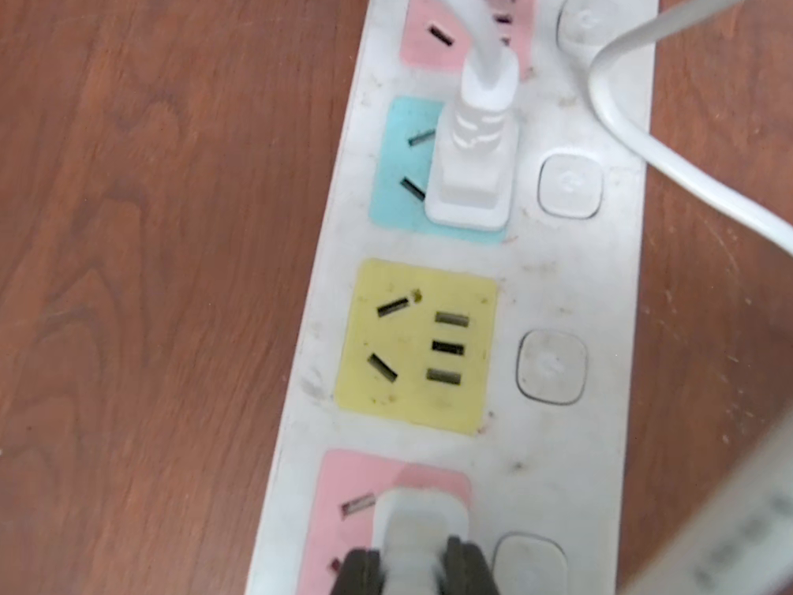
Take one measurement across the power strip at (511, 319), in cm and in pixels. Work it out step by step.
Real span: about 7.9 cm
Endpoints: (311, 278), (632, 345)
Span in pixels = sqrt((632 - 311)^2 + (345 - 278)^2) = 328 px
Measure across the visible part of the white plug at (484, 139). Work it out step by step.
Real span: about 2.0 cm
Endpoints: (436, 132), (518, 144)
Span in pixels = sqrt((518 - 436)^2 + (144 - 132)^2) = 83 px
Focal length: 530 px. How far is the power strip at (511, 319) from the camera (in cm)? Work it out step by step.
Distance = focal length * real span / span in pixels = 530 * 7.9 / 328 = 12.8 cm
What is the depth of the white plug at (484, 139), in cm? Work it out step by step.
Distance = focal length * real span / span in pixels = 530 * 2.0 / 83 = 12.8 cm
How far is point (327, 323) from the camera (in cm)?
12.9
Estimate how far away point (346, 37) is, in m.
0.177
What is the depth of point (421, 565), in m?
0.089
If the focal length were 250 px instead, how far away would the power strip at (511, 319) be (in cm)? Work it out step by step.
Distance = focal length * real span / span in pixels = 250 * 7.9 / 328 = 6.0 cm
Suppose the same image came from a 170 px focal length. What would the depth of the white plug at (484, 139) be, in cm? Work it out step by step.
Distance = focal length * real span / span in pixels = 170 * 2.0 / 83 = 4.1 cm
